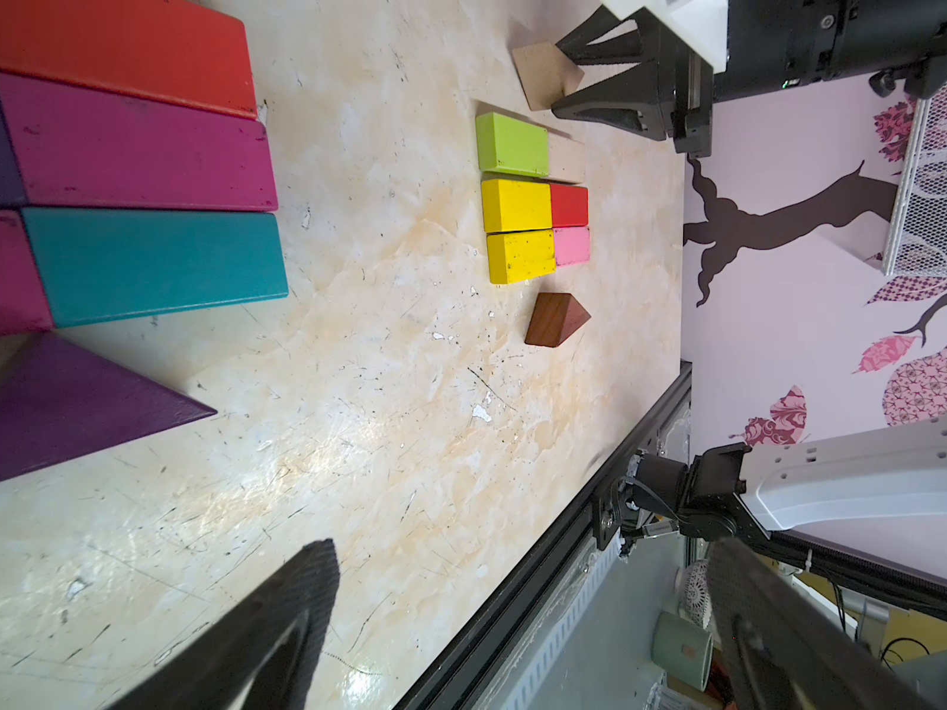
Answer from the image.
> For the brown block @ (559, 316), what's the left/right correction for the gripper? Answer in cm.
right by 3.1 centimetres
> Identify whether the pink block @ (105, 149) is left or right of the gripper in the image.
left
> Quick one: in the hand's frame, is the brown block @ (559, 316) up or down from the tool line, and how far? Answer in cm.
down by 3.1 centimetres
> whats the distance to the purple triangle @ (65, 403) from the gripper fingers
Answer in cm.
11.6 centimetres
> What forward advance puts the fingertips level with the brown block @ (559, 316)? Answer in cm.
21.0 centimetres
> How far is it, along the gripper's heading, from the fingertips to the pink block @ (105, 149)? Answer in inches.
2.2 inches
